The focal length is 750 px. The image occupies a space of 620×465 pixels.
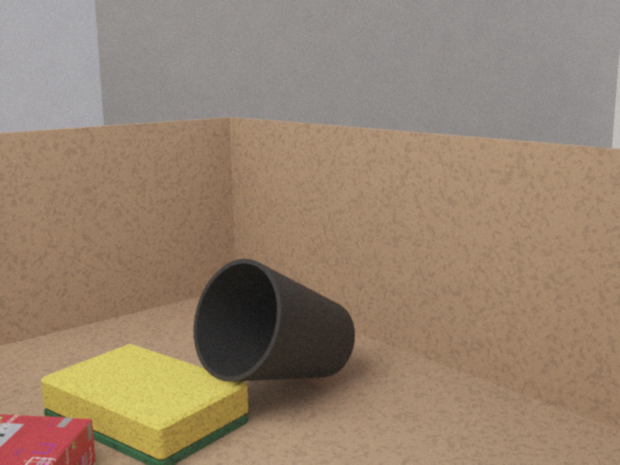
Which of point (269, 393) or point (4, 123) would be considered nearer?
point (269, 393)

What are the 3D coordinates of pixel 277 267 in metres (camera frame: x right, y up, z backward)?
(-0.029, -0.032, -0.681)

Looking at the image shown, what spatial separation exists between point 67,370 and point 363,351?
0.219 meters

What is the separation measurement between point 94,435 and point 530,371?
0.910 feet

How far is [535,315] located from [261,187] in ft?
0.957

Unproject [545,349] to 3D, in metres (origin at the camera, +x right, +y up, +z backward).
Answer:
(0.151, -0.075, -0.478)

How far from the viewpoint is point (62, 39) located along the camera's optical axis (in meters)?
1.568

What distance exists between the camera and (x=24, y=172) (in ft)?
1.914

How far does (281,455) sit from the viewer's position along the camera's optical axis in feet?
1.390

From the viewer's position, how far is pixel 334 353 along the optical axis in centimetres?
48.9

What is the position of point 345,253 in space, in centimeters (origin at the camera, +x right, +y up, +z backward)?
(2.9, -1.7, -60.8)

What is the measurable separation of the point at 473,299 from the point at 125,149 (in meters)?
0.319

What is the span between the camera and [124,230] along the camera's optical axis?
2.127 ft

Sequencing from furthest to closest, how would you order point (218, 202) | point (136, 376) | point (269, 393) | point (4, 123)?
point (4, 123)
point (218, 202)
point (269, 393)
point (136, 376)

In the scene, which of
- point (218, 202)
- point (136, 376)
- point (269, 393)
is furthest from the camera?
point (218, 202)

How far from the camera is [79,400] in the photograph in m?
0.443

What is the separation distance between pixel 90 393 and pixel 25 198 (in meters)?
0.211

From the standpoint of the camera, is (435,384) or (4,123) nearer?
(435,384)

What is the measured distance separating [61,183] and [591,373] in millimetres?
421

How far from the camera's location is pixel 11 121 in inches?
60.99

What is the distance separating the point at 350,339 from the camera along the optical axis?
1.649 ft

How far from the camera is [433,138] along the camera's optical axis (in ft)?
1.707
